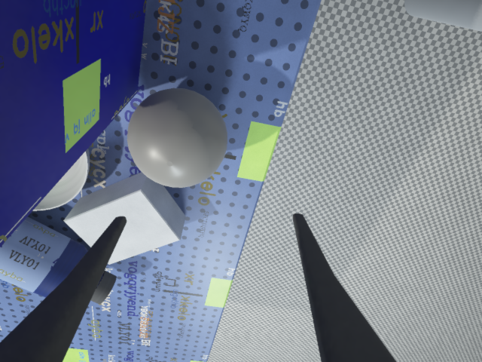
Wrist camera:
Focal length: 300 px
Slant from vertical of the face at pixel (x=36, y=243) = 14°
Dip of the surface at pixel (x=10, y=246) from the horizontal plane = 54°
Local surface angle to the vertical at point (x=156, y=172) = 67°
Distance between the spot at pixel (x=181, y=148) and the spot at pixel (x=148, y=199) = 8.0cm
